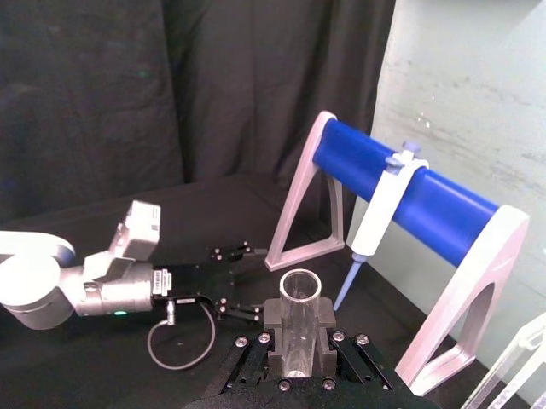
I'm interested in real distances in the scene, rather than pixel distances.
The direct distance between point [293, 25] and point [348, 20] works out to 12.0 centimetres.
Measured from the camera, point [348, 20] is 72.4 centimetres away.
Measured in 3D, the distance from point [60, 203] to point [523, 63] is 93.8 centimetres.
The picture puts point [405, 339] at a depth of 49.5 centimetres.
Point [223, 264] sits 43.4 centimetres from the camera.
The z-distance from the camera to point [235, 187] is 83.5 centimetres.
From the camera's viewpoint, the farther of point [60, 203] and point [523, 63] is point [60, 203].
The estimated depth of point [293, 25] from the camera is 71.8 centimetres.
